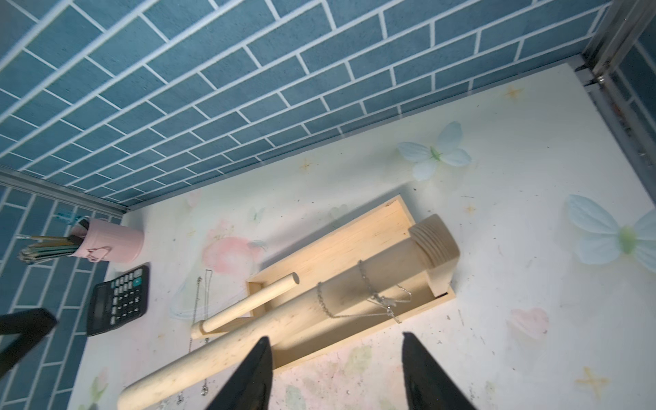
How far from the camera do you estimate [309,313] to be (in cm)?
13.2

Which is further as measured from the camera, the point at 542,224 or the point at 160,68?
the point at 160,68

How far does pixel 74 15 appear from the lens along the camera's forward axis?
289 mm

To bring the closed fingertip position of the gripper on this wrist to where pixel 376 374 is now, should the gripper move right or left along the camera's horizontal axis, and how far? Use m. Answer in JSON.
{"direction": "right", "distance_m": 0.064}

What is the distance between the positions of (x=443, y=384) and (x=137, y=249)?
2.564 ft

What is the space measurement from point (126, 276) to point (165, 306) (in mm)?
156

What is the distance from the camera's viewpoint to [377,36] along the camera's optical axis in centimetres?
33.3

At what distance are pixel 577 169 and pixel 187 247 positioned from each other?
2.440 feet

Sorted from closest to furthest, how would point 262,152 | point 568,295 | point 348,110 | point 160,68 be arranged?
point 568,295 < point 160,68 < point 348,110 < point 262,152

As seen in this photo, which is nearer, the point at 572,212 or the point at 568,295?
the point at 568,295

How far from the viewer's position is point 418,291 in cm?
33.9

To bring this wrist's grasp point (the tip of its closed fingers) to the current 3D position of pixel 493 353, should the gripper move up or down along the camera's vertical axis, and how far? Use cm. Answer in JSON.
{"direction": "down", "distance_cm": 11.3}

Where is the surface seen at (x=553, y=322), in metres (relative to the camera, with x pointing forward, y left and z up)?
(0.273, -0.265, -0.121)

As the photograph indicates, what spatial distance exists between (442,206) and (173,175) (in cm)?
65.2

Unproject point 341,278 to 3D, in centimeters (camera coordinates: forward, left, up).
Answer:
(13.2, -0.6, -3.5)

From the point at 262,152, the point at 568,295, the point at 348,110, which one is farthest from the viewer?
the point at 262,152

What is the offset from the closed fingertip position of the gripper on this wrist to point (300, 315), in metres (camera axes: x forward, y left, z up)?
(0.039, 0.018, -0.005)

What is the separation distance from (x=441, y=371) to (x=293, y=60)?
40.2 centimetres

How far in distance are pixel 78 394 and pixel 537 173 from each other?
1037mm

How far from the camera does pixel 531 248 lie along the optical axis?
30.4 cm

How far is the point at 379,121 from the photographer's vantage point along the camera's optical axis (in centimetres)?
48.7

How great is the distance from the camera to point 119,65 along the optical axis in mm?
349

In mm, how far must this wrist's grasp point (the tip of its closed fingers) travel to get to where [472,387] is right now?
296

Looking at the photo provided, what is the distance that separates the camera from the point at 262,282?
434 millimetres

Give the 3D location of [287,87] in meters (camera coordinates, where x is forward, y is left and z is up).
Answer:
(0.401, 0.076, 0.202)

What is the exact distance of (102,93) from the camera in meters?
0.387

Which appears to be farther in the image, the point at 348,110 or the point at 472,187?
the point at 348,110
